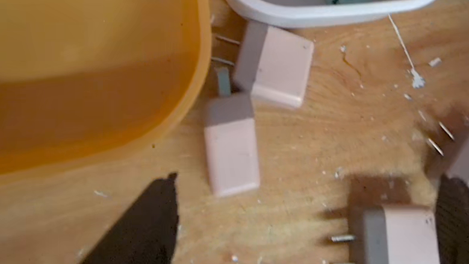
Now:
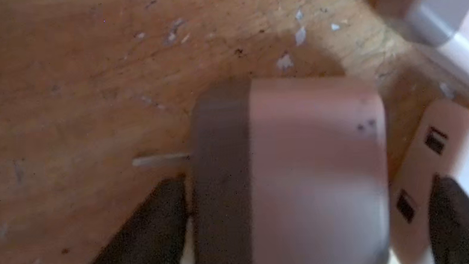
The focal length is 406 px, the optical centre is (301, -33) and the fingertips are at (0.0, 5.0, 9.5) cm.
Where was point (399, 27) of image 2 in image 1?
[436, 185]
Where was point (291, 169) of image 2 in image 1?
[402, 242]
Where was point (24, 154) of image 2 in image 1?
[272, 223]
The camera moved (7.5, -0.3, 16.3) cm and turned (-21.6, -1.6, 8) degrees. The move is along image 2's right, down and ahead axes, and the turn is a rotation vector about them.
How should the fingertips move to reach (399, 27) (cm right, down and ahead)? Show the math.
Same point in image 1: (436, 185)
Lens distortion: small
Without the rotation = (436, 185) rotated by (21.6, 1.6, -8) degrees = (450, -3)
Parallax in x = 450 - 399 = 51 px
Pixels from centre = 450 - 301 = 149 px
Depth = (focal length * move right - pixels from centre * move ahead) / parallax = (406 * 7.5 - 149 * 16.3) / 51 = (3045 - 2428.7) / 51 = 616.3 / 51 = 12.1 cm
Right of the camera = (x - centre x) * depth / focal length = (399 - 301) * 12.1 / 406 = 2.9 cm
Down from the camera = (y - centre y) * depth / focal length = (27 - (-33)) * 12.1 / 406 = 1.8 cm
Offset = (right, down, depth) - fingertips = (2.9, 1.8, 12.1) - (0.0, 5.0, 9.5) = (2.9, -3.2, 2.6) cm
Would closing now pinch that exact spot? no
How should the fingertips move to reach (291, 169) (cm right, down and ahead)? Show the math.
Same point in image 1: (402, 242)
Lens distortion: small
Without the rotation = (402, 242) rotated by (21.6, 1.6, -8) degrees = (421, 44)
Parallax in x = 421 - 291 = 130 px
Pixels from centre = 421 - 301 = 120 px
Depth = (focal length * move right - pixels from centre * move ahead) / parallax = (406 * 7.5 - 120 * 16.3) / 130 = (3045 - 1956) / 130 = 1089 / 130 = 8.4 cm
Right of the camera ≈ -0.2 cm
Down from the camera ≈ 3.9 cm
Offset = (right, down, depth) - fingertips = (-0.2, 3.9, 8.4) - (0.0, 5.0, 9.5) = (-0.2, -1.1, -1.1) cm
Would closing now pinch that exact spot? maybe
